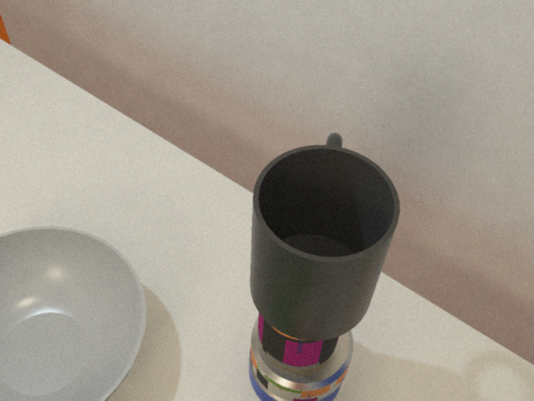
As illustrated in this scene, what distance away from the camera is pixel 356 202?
0.398 metres

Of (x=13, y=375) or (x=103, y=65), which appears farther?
(x=103, y=65)

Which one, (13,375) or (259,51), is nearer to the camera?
(13,375)

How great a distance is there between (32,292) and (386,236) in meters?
0.400

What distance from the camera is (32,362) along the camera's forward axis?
57.6 cm

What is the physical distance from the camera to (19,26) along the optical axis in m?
1.024

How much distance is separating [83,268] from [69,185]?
0.437 feet

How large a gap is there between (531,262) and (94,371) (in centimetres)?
44.3

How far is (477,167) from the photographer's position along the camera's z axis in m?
0.626

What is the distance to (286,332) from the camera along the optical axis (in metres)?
0.397

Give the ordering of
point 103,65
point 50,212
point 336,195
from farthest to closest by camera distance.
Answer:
point 103,65
point 50,212
point 336,195

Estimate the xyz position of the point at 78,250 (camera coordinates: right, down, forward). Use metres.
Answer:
(-0.177, 0.046, 0.604)

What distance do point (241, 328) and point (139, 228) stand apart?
0.157 metres

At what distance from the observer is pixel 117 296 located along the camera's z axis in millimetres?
594

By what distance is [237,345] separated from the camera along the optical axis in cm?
60.1

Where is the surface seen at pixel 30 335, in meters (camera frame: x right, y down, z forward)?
(-0.217, 0.123, 0.592)

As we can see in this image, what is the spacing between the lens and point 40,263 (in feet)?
2.002

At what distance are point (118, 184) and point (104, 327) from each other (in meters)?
0.178

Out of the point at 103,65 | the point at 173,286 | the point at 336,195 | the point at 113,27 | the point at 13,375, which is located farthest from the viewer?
the point at 103,65

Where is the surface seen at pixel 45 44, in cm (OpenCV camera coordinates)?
(-34.7, -24.3, 101.1)

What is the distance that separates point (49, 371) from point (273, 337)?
0.221 m

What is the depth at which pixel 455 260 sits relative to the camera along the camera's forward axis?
0.736 m

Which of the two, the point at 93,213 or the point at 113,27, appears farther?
the point at 113,27
